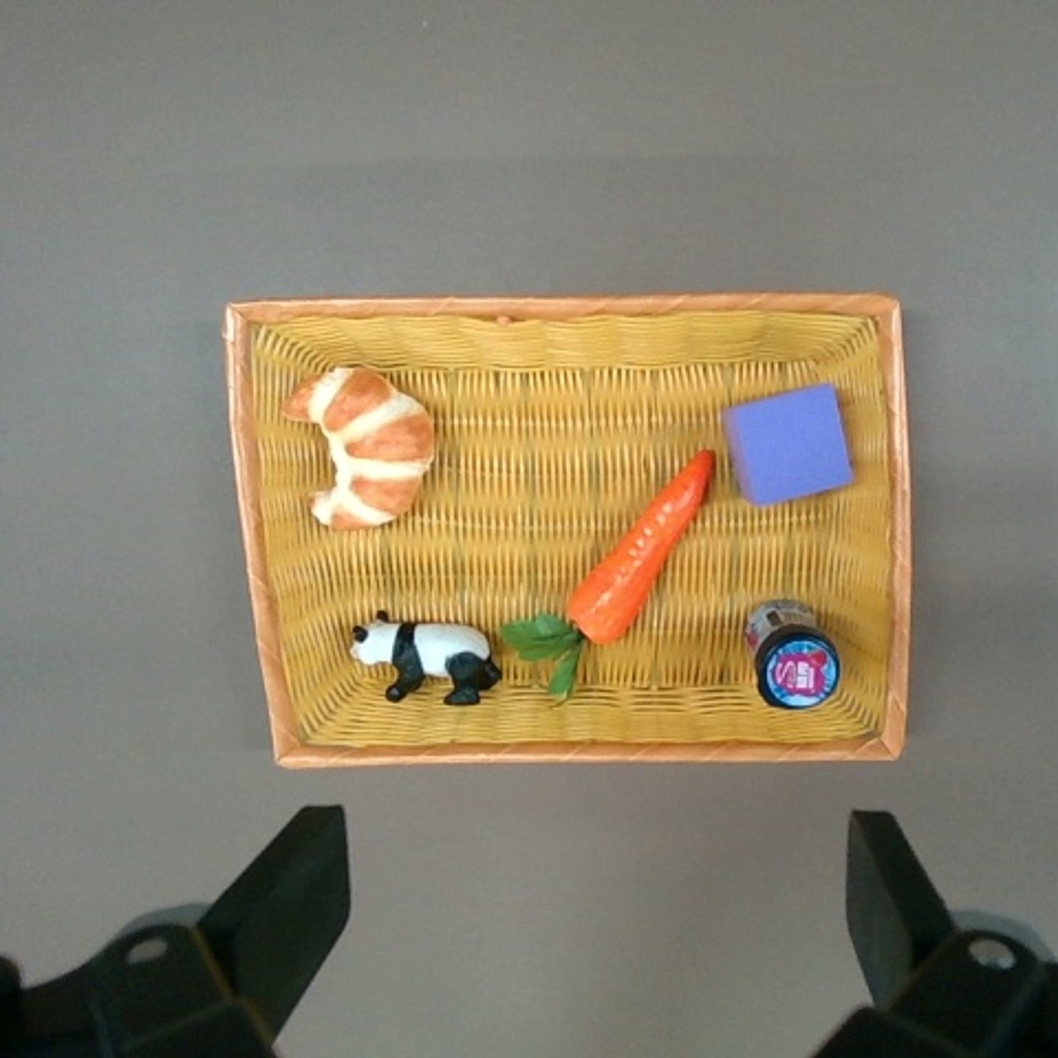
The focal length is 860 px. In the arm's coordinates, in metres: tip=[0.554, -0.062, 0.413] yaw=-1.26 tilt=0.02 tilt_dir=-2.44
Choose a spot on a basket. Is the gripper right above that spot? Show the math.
Basket: pixel (567, 402)
Spot straight below the gripper: (629, 571)
Offset right in the image ≈ -0.039 m
Offset up in the image ≈ 0.108 m
Image right, in the arm's axes = (cos(yaw), sin(yaw)) = (cos(-1.26), sin(-1.26)) = (0.306, -0.952)
Image up, in the arm's axes = (-sin(yaw), cos(yaw)) = (0.952, 0.306)
Move = offset right × image right + offset up × image up = -0.039 × (0.306, -0.952) + 0.108 × (0.952, 0.306) = (0.091, 0.070) m
Goal = tip + move = (0.554, -0.062) + (0.091, 0.070) = (0.645, 0.008) m
Distance to move = √(0.091² + 0.070²) = 0.115 m
Lined up (within 0.02 m)? 0.115 ≥ 0.02, so no
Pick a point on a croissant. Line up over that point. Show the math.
Croissant: pixel (375, 428)
Spot straight below the gripper: (629, 571)
Offset right in the image ≈ -0.151 m
Offset up in the image ≈ 0.094 m
Image right, in the arm's axes = (cos(yaw), sin(yaw)) = (cos(-1.26), sin(-1.26)) = (0.306, -0.952)
Image up, in the arm's axes = (-sin(yaw), cos(yaw)) = (0.952, 0.306)
Move = offset right × image right + offset up × image up = -0.151 × (0.306, -0.952) + 0.094 × (0.952, 0.306) = (0.043, 0.173) m
Goal = tip + move = (0.554, -0.062) + (0.043, 0.173) = (0.597, 0.111) m
Distance to move = √(0.043² + 0.173²) = 0.178 m
Lined up before moving (within 0.02 m)? 0.178 ≥ 0.02, so no
